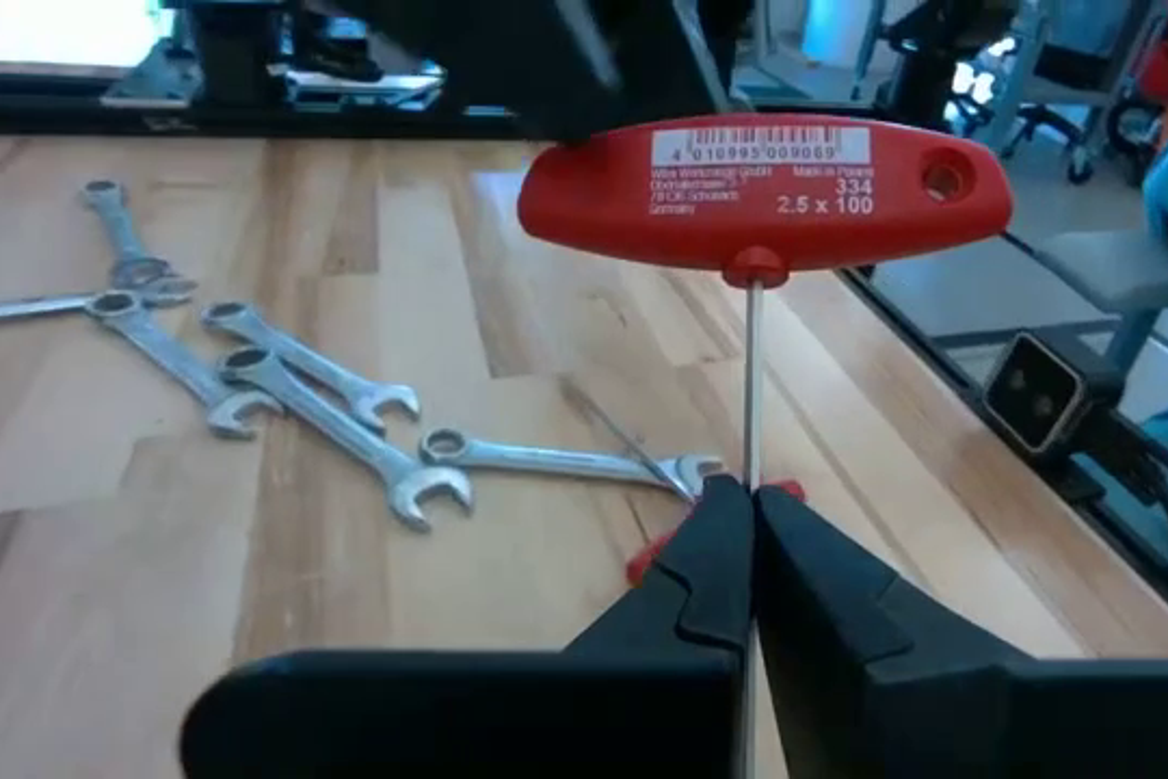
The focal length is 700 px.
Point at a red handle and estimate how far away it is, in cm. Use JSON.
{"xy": [766, 178], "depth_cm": 10.6}
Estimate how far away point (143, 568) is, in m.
0.222
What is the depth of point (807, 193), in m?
0.105
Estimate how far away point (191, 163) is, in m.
0.467
